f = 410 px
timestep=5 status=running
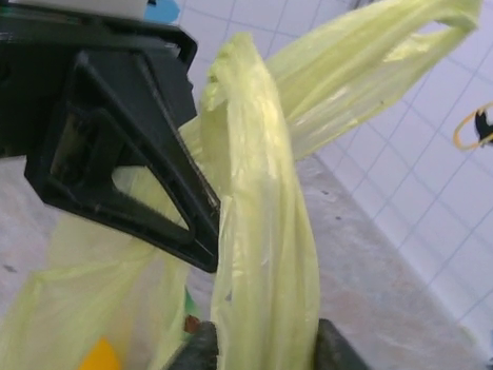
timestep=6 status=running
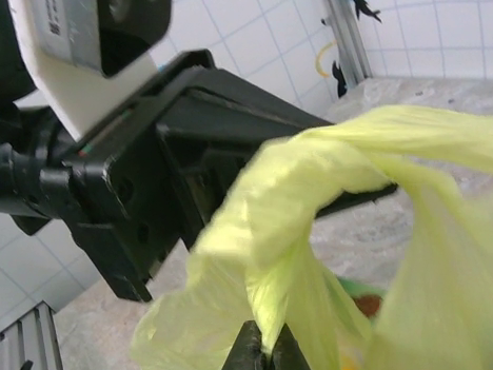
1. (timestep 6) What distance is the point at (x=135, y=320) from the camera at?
53.0 cm from the camera.
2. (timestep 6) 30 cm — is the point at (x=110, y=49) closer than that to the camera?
Yes.
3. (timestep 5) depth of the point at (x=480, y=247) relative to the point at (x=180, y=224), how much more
My estimate is 42.7 cm.
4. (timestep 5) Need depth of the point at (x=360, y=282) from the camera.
Around 58.3 cm.
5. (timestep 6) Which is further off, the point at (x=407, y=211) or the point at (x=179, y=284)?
I'd go with the point at (x=179, y=284).
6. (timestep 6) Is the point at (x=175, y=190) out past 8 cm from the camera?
Yes.
